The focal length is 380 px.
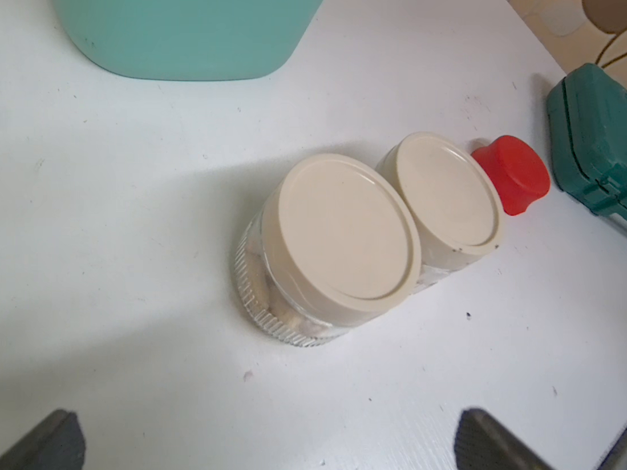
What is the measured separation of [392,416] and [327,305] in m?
0.107

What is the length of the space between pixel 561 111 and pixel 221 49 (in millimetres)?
435

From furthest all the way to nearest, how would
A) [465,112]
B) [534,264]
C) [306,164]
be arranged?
[465,112] > [534,264] > [306,164]

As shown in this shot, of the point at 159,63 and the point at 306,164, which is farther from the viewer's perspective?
the point at 159,63

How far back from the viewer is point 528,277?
359 mm

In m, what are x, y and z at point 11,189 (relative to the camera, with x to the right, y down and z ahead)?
(-0.159, -0.022, 0.182)

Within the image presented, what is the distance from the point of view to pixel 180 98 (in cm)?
25.8

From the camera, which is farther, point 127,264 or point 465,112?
point 465,112

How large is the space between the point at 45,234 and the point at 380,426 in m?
0.209

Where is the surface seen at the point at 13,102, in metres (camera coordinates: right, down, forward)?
(-0.175, -0.072, 0.200)

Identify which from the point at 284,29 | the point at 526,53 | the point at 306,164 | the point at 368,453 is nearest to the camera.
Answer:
the point at 306,164

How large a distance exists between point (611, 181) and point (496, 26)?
0.954ft

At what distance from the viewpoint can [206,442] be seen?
7.20 inches

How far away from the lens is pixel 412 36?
0.457 metres

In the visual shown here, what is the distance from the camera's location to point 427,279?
9.69 inches

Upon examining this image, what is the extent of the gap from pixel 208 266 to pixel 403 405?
5.58 inches

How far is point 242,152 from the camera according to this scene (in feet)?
0.869

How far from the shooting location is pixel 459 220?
0.750 feet

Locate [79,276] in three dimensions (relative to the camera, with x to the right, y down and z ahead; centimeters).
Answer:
(-12.0, 2.0, 18.2)

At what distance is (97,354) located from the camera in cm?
17.4

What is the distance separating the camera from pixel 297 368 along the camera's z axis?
0.724 feet

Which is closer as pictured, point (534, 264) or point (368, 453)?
point (368, 453)

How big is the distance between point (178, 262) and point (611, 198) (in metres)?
0.452
